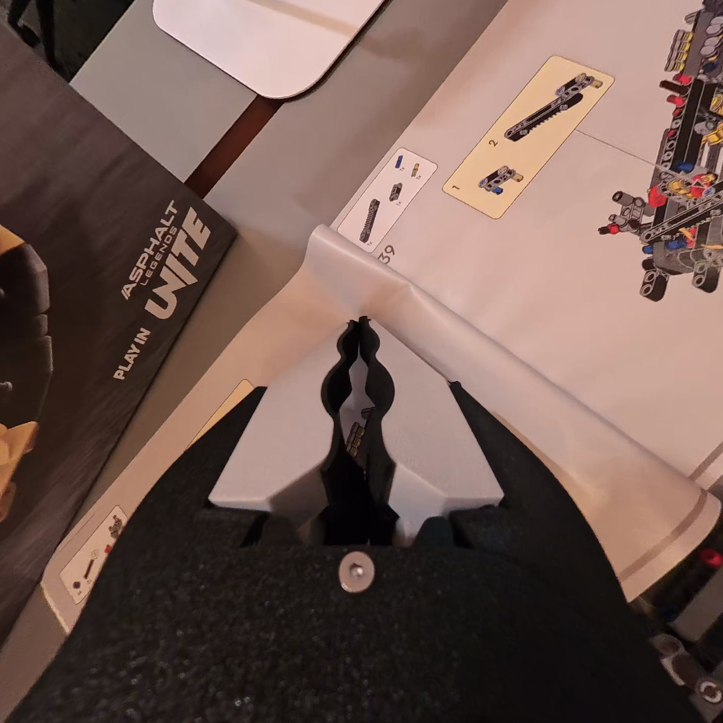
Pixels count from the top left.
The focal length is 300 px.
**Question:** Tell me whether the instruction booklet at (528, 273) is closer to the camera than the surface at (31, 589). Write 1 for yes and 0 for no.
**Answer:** 1

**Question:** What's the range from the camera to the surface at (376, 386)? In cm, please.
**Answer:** approximately 11.1 centimeters

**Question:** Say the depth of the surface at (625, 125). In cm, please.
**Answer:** approximately 13.3 centimeters

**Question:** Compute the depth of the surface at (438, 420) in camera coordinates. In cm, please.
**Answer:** approximately 8.5 centimeters

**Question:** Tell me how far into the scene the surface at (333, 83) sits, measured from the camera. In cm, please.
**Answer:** approximately 17.7 centimeters

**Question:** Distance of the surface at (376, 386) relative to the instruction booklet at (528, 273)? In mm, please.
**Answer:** approximately 86 millimeters

